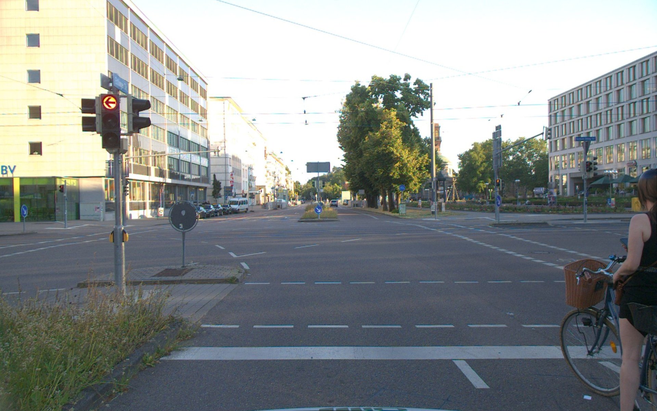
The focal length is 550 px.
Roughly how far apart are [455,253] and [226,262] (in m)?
6.79

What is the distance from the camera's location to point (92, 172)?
175 feet

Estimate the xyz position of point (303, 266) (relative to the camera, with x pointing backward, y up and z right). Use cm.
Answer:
(-1356, -151, -76)

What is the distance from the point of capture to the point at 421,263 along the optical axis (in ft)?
46.6

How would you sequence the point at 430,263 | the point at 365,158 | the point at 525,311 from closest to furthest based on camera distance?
the point at 525,311
the point at 430,263
the point at 365,158

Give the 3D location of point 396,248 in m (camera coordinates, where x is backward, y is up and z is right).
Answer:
(-18.01, -1.45, 2.02)

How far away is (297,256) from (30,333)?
35.3 ft

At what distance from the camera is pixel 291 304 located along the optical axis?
8.63m

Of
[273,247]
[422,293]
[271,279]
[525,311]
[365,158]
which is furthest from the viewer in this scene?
[365,158]

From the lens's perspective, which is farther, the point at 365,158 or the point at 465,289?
the point at 365,158

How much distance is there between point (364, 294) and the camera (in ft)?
31.6

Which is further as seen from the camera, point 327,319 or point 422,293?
point 422,293

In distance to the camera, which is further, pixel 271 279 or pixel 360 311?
pixel 271 279

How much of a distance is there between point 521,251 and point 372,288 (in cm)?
823

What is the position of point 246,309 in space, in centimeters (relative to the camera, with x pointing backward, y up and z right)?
(-829, -152, -130)

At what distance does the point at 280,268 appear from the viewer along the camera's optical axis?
43.1 feet

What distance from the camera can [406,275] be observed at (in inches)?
469

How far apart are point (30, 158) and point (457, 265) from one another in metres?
51.6

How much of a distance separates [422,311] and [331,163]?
39.7m

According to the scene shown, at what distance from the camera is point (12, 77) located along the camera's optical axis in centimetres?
5333

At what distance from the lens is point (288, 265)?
13.9m

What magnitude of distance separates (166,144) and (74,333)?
72.5 meters

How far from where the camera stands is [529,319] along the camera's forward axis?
754 centimetres
